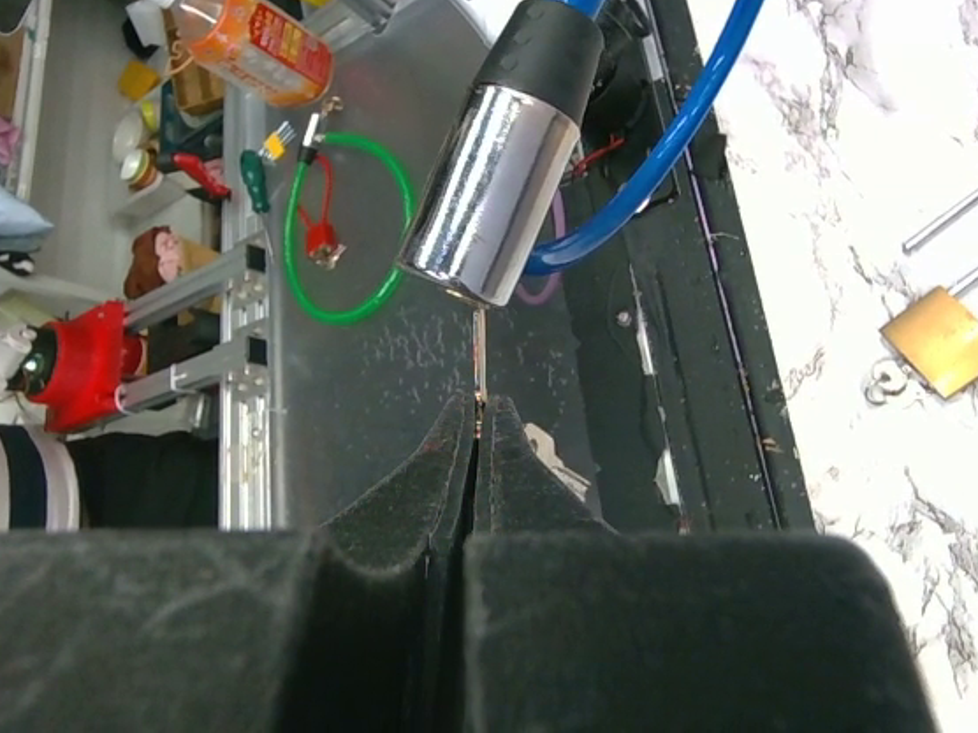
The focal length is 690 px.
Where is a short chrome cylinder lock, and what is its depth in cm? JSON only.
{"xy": [502, 160], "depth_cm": 12.9}
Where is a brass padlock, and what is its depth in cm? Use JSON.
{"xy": [936, 336], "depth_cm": 41.9}
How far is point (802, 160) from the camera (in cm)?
50.2
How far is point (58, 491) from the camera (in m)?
0.845
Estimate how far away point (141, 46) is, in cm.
257.1
